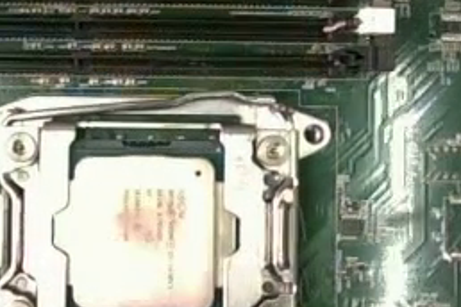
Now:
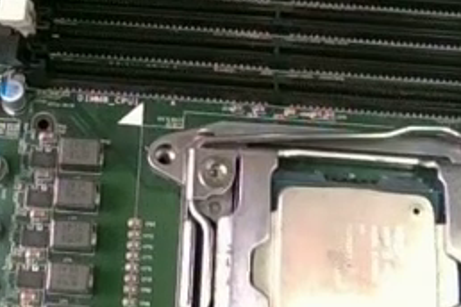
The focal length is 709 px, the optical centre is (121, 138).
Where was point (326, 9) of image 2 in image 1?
out of view
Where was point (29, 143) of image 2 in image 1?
out of view
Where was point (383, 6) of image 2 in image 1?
out of view
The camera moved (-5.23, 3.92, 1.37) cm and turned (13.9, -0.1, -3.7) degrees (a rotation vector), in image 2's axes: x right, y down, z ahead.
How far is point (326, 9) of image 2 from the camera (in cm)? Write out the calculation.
Same point in image 1: out of view, so can't triangulate
Estimated depth ≈ 19.0 cm
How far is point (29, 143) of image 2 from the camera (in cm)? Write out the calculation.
Same point in image 1: out of view, so can't triangulate
Estimated depth ≈ 18.3 cm
